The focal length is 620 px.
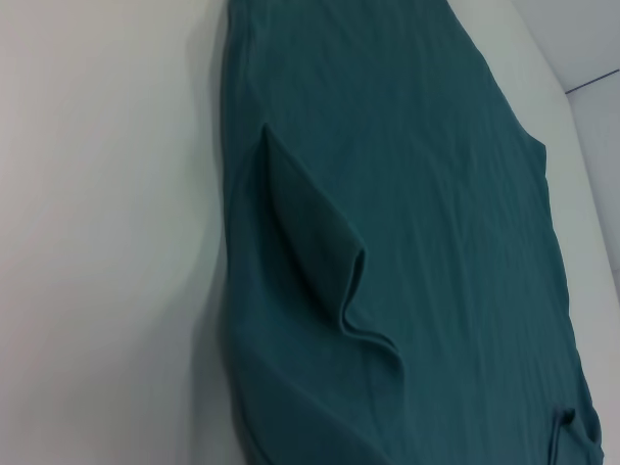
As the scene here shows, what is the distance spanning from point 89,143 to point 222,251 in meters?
0.069

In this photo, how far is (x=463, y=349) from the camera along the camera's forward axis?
42.1 cm

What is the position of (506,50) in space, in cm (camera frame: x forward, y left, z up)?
(86.6, -26.9, 25.0)

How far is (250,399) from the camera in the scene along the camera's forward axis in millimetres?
239

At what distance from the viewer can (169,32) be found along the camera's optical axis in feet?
0.920

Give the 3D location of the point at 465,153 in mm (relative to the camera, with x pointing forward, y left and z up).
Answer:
(568, -141, 71)

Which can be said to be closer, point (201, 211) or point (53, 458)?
point (53, 458)

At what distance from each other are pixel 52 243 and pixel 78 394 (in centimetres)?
4.8

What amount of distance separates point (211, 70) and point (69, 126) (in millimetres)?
97

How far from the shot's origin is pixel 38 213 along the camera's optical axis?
19.6cm

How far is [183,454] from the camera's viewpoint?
21.1 cm

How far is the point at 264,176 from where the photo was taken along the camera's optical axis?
10.99 inches

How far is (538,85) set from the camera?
98.7cm

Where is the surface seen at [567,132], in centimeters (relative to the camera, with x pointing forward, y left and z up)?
(107.1, -43.7, 17.0)

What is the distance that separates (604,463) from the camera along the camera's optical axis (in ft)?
2.003

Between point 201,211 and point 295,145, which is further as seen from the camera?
point 295,145

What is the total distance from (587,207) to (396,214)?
710 mm

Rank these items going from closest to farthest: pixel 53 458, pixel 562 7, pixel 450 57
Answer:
pixel 53 458 → pixel 450 57 → pixel 562 7

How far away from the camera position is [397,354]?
30.2 cm

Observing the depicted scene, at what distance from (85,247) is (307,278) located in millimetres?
103

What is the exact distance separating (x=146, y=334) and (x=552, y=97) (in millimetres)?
988

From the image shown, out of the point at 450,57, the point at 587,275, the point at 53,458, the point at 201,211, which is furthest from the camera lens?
the point at 587,275

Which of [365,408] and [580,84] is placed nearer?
[365,408]
